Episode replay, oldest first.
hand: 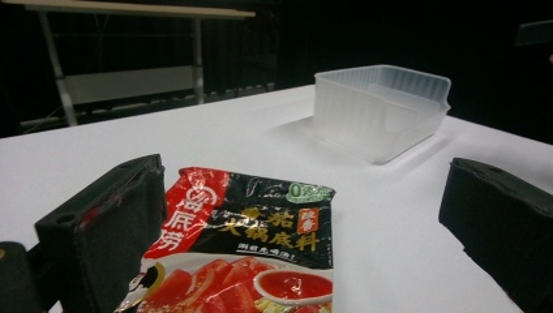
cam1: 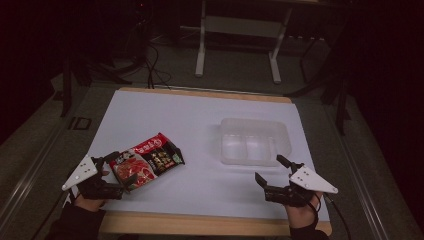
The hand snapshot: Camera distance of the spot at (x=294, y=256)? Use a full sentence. Relative to the camera, the spot at (x=294, y=256) sits at a depth of 20.0 cm.
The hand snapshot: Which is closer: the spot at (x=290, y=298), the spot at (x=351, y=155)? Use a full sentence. Of the spot at (x=290, y=298) and the spot at (x=351, y=155), the shallower in depth is the spot at (x=290, y=298).
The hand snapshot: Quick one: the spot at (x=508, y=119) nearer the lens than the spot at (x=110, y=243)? No
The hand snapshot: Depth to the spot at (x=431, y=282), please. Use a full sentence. Seen from the camera, the spot at (x=431, y=282) lies at a depth of 22.1 cm.
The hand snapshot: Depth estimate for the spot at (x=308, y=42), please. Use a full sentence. From the lens, the spot at (x=308, y=42) is about 143.8 cm away.
